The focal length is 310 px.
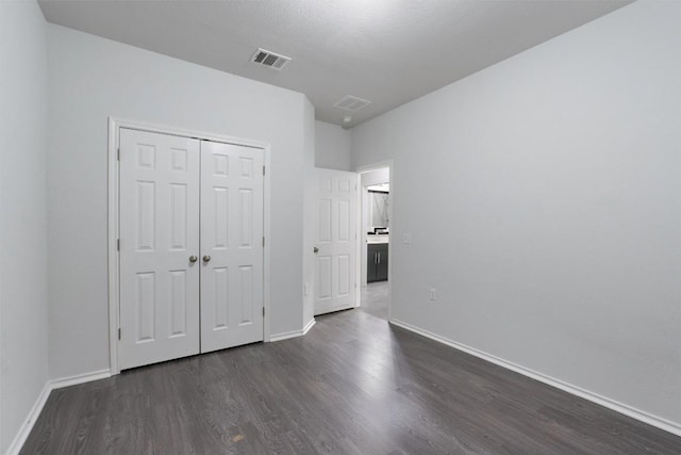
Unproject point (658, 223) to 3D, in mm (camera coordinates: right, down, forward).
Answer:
(2054, -28, 2021)

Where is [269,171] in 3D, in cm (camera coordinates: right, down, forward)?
(-76, -61, 336)

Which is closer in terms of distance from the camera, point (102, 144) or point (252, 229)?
point (102, 144)

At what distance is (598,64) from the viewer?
2.27 m

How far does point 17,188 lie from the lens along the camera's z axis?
183 centimetres

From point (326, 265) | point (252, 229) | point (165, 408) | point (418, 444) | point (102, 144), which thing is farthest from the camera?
point (326, 265)

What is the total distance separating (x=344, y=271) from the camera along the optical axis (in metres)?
4.58

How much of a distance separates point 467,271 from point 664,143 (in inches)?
68.2

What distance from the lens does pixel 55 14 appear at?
2244 mm

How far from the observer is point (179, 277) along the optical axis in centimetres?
289

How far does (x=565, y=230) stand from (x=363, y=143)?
2.86m

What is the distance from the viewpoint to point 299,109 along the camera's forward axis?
3.56 m

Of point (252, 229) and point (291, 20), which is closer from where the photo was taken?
point (291, 20)

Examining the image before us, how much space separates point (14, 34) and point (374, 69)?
2.54 metres

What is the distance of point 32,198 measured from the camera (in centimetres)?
206

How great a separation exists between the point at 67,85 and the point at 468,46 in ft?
10.6

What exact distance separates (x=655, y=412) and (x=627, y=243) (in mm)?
1093

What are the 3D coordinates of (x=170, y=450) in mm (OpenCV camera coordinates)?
(-953, 1249, 1756)

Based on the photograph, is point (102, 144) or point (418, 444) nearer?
point (418, 444)

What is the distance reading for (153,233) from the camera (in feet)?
9.07

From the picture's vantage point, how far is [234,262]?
318 cm

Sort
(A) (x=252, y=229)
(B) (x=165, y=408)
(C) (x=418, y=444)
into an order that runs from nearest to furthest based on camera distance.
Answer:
(C) (x=418, y=444) < (B) (x=165, y=408) < (A) (x=252, y=229)

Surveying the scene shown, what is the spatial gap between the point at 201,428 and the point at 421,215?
289 cm
